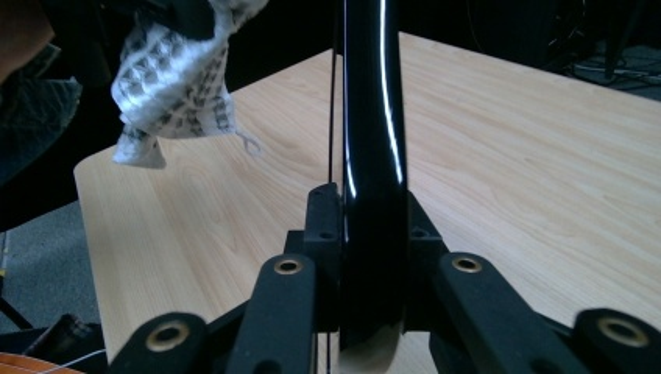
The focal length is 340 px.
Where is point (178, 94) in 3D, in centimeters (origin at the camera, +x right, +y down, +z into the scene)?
(-8.0, -5.0, 17.9)

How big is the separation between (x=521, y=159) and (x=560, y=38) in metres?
1.563

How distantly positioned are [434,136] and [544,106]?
143mm

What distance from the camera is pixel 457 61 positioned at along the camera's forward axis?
52.5cm

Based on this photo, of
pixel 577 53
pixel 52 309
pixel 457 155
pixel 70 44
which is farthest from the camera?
pixel 577 53

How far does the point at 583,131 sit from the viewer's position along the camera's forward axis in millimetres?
365

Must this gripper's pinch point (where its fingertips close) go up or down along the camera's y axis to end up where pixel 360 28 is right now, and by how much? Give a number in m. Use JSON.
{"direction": "up", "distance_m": 0.044}

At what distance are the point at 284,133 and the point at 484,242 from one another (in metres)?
0.282

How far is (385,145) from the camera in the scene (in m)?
0.072

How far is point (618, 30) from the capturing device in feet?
4.324

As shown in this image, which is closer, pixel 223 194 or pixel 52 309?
pixel 223 194

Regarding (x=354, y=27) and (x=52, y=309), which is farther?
(x=52, y=309)

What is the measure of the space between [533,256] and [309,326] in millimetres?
274

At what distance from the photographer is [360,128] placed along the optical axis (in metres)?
0.072

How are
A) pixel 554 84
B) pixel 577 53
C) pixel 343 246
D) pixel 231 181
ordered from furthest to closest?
pixel 577 53 → pixel 554 84 → pixel 231 181 → pixel 343 246

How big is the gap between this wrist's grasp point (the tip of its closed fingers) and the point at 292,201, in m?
0.251

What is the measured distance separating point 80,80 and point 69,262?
1313mm

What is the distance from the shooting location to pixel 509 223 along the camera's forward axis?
29.5cm

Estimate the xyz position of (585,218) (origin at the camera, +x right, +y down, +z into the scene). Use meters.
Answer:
(0.219, 0.026, 0.286)

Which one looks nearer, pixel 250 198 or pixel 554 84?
pixel 250 198

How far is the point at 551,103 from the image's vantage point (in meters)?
0.411

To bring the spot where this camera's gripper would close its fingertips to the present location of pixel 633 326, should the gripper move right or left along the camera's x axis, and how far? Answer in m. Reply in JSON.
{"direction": "right", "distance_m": 0.043}

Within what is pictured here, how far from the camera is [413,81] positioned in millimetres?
501

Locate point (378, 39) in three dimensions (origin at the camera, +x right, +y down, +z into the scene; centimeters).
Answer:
(1.1, -3.3, 7.5)

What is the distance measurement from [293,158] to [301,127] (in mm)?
67

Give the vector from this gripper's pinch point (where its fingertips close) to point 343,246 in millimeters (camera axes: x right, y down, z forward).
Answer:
(-6, 4, -41)

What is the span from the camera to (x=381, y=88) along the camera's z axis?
73mm
